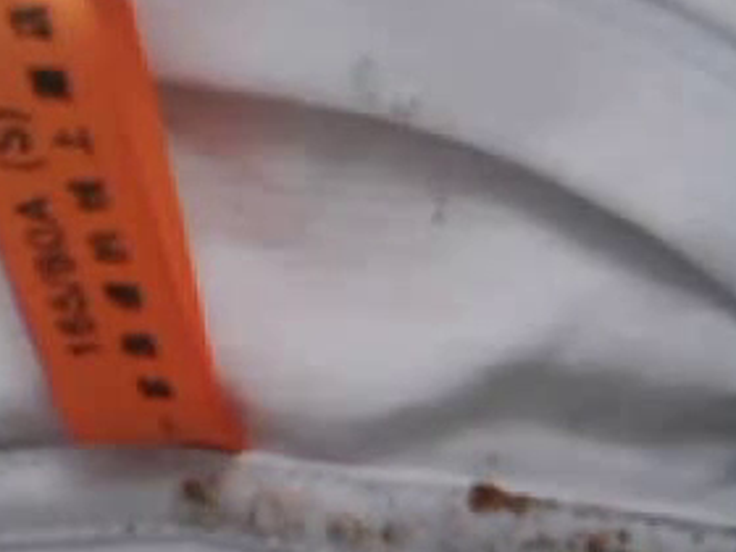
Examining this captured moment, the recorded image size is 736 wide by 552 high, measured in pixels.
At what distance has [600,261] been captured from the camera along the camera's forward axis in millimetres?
111

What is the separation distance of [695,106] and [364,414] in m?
0.037

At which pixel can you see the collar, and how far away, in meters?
(527, 19), 0.104 meters

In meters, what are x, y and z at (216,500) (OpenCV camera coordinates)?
(-0.013, 0.020, 0.113)

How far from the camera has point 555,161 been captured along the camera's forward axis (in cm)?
10.7

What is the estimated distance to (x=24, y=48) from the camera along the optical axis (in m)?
0.083

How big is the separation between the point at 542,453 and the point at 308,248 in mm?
28

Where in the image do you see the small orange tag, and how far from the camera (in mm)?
[82,203], 90 mm

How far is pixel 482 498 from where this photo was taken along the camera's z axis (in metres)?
0.116

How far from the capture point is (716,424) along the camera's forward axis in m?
0.117

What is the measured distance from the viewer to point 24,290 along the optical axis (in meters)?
0.094

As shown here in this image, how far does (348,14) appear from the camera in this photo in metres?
0.102

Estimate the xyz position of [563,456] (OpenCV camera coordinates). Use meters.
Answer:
(0.017, 0.016, 0.117)

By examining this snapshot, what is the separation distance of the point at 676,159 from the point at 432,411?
29 mm

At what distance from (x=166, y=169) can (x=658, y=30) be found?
0.135 ft

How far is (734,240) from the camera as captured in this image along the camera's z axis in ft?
0.362
